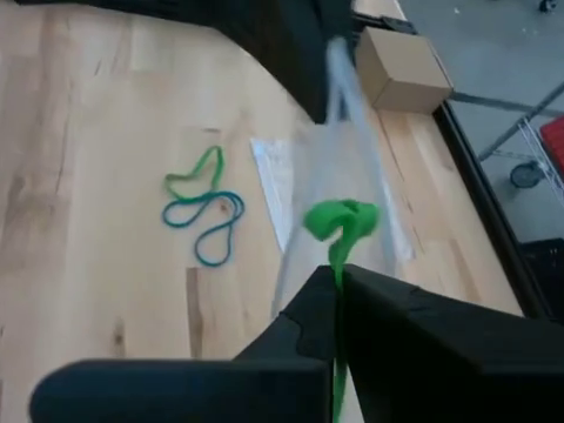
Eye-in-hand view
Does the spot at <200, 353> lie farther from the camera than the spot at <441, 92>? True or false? false
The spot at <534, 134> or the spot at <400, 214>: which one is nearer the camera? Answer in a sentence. Comparing how far the spot at <534, 134> and the spot at <400, 214> are from the camera, the nearer is the spot at <400, 214>.
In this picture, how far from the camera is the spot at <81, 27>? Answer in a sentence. The camera sees the spot at <81, 27> at a depth of 43 centimetres.
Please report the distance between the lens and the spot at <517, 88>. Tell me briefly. The scene depth at the spot at <517, 88> is 224 centimetres.
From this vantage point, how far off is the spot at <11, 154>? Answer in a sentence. Looking through the camera, the spot at <11, 154> is about 33 centimetres away.
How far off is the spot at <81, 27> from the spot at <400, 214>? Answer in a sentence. Between the spot at <400, 214> and the spot at <81, 27>, the distance is 41 centimetres.
